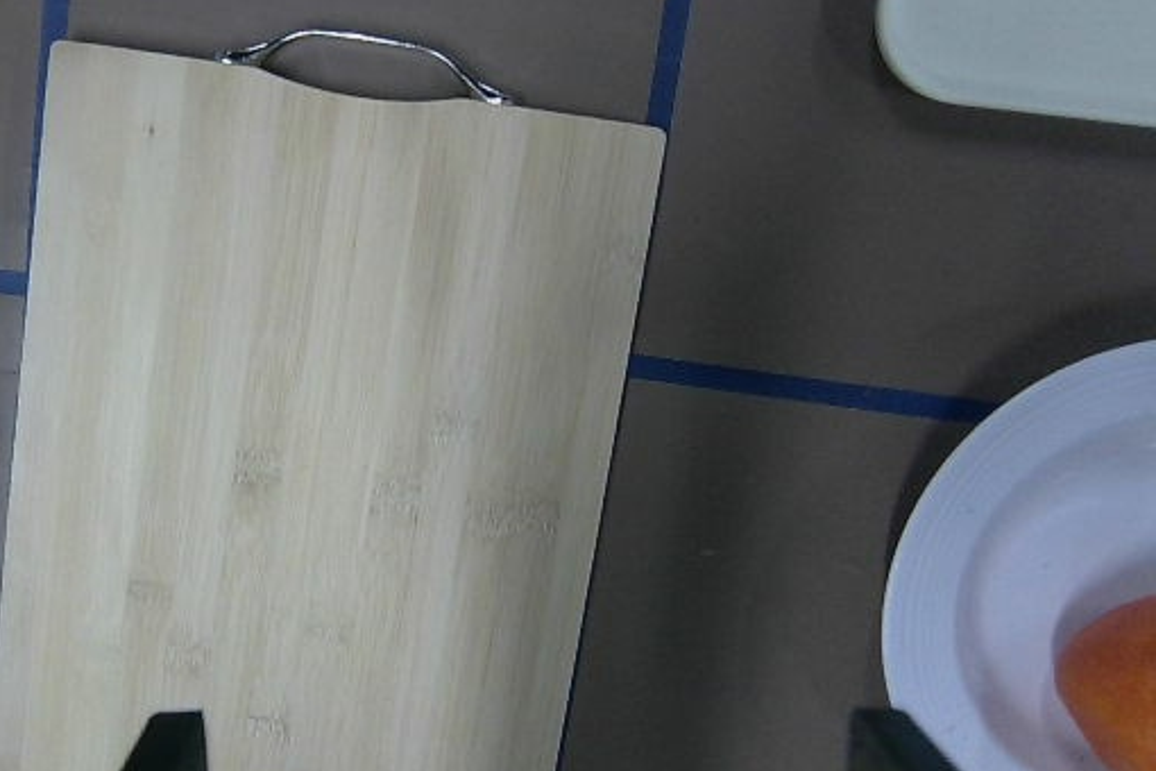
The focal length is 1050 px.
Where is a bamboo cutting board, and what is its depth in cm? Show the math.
Pixel: (327, 339)
Edges: (16, 430), (596, 518)
Span in pixels = sqrt((596 - 16)^2 + (518 - 430)^2) = 587 px
Physical span ≈ 23.9 cm
Depth = focal length * physical span / span in pixels = 1050 * 23.9 / 587 = 42.8 cm
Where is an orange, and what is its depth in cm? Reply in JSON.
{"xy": [1107, 663], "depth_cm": 41.1}
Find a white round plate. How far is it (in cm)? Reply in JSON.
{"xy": [1027, 538], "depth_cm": 41.5}
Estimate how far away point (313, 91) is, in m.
0.403
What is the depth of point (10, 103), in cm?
41.7
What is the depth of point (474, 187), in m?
0.406
